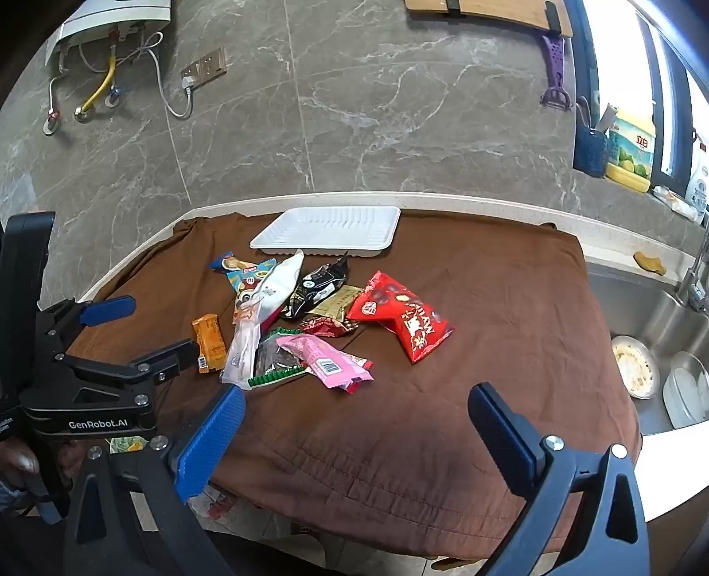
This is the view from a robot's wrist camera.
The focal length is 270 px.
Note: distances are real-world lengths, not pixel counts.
distance from the point at (309, 381) to the point at (469, 243) is roughly 384 mm
distance from the point at (181, 476) to the point at (350, 175) is roughly 624 mm
distance from the point at (396, 502) to the point at (449, 418) is roughly 93 mm
Out of the point at (449, 418) and the point at (396, 502), closest to the camera is the point at (396, 502).
In this photo, of the point at (469, 243) and the point at (309, 381), the more distant one is the point at (469, 243).
The image puts the point at (181, 476) at a depth of 49 mm.
In camera coordinates, the point at (350, 175) has a depth of 574 mm.
The range from the camera to the point at (540, 104) is 336 mm.
